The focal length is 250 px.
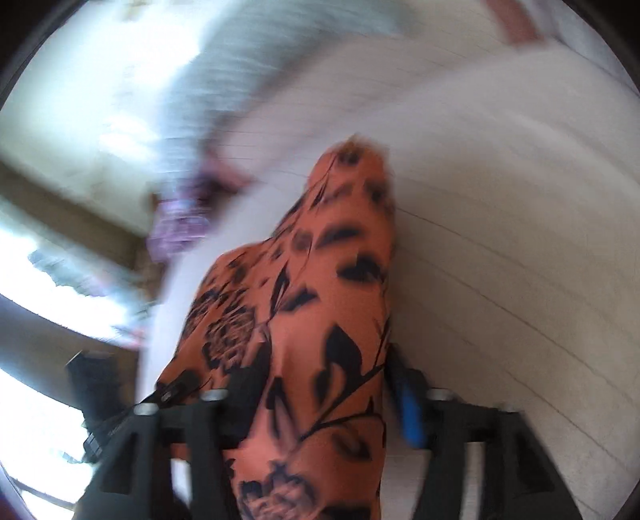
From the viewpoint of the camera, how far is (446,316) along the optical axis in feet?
0.508

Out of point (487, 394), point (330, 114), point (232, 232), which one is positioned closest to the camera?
point (487, 394)

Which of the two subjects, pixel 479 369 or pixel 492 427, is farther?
pixel 479 369

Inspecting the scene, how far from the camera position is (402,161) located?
240mm

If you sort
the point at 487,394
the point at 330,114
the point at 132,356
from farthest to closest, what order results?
the point at 132,356, the point at 330,114, the point at 487,394

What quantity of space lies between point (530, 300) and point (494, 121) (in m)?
0.198

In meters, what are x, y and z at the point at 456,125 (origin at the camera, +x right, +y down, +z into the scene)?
(0.149, -0.176, 0.207)

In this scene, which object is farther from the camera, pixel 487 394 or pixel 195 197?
pixel 195 197

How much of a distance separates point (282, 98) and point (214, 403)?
0.449 meters

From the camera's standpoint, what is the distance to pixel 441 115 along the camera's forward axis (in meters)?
0.228

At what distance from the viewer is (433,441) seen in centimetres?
6.2

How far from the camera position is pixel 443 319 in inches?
6.09

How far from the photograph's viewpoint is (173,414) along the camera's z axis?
0.226 ft

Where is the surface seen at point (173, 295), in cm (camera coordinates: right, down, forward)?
(-42.3, 3.8, 59.9)

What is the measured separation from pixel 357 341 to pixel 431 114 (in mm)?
303

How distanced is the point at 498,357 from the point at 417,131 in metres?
0.261

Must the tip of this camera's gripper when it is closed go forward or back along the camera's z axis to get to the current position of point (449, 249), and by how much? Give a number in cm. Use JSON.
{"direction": "forward", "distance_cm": 4.2}

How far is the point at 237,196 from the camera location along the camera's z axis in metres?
0.550

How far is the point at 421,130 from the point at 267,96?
0.912 feet

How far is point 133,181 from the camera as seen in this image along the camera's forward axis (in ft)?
2.814

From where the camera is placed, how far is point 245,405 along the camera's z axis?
7.9cm

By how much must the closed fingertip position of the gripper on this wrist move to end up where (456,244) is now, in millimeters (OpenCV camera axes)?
(100, -65, 38)

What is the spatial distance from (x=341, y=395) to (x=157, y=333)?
73.3 cm

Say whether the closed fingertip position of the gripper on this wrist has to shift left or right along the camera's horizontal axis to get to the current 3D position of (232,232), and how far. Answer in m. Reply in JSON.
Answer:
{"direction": "left", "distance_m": 0.184}

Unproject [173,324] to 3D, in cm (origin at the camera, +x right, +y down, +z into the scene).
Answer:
(-36.0, 10.3, 50.8)

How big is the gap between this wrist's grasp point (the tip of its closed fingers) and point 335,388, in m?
0.039

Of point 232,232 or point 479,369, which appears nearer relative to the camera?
point 479,369
